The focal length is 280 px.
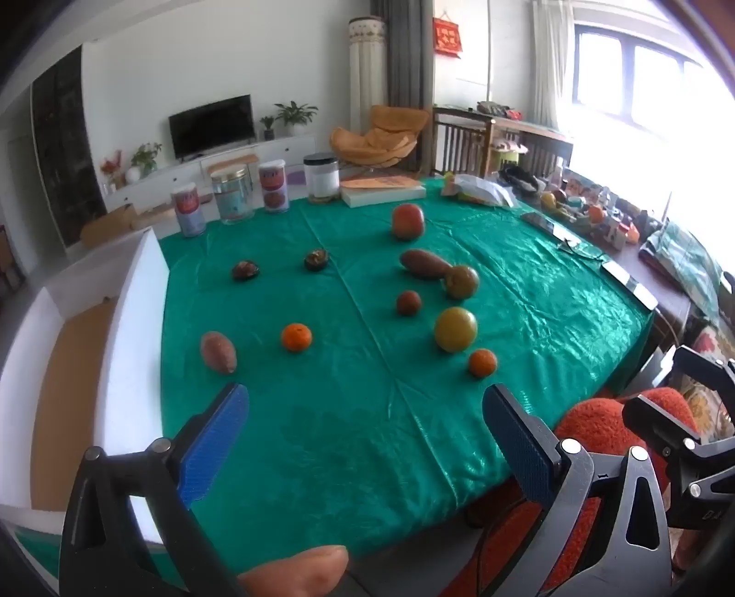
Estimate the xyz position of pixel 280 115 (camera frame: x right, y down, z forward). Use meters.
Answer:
(-0.833, -1.896, 2.310)

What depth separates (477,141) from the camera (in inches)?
72.25

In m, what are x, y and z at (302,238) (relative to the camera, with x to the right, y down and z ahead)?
(-0.116, -0.124, 0.524)

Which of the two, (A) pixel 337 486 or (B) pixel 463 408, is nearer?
(A) pixel 337 486

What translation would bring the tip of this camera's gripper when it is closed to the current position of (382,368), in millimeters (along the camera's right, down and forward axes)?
(21, 35, 171)

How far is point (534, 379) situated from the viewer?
10.90 inches

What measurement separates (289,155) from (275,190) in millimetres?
2359

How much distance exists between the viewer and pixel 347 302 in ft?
1.26

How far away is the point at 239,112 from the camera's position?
2.14 m

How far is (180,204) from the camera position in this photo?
1.654 feet

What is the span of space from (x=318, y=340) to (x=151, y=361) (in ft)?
0.71

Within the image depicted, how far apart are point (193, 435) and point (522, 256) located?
0.55 m

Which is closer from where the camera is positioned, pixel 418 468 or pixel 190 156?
pixel 418 468

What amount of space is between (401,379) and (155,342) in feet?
1.05

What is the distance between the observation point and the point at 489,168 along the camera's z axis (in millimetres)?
1859

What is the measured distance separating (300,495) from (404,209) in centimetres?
45.0

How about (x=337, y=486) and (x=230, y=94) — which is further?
(x=230, y=94)

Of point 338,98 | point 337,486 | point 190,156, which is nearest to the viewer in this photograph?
point 337,486

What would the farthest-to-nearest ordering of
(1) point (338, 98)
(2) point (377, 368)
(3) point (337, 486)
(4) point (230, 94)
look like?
(1) point (338, 98) > (4) point (230, 94) > (2) point (377, 368) > (3) point (337, 486)

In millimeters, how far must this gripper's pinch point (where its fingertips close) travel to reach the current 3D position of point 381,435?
143

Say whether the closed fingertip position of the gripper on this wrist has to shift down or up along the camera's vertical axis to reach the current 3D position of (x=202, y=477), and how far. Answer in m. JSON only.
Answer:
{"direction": "down", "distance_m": 0.018}

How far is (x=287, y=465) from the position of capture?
0.22m

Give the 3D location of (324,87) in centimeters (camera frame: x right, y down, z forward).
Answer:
(-41.5, -226.1, 231.9)

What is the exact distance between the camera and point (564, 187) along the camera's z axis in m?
0.93

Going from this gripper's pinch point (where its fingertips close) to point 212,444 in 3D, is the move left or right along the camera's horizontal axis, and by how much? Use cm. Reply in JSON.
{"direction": "left", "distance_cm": 4.9}

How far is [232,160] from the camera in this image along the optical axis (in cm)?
225.8

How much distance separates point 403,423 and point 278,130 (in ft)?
9.91
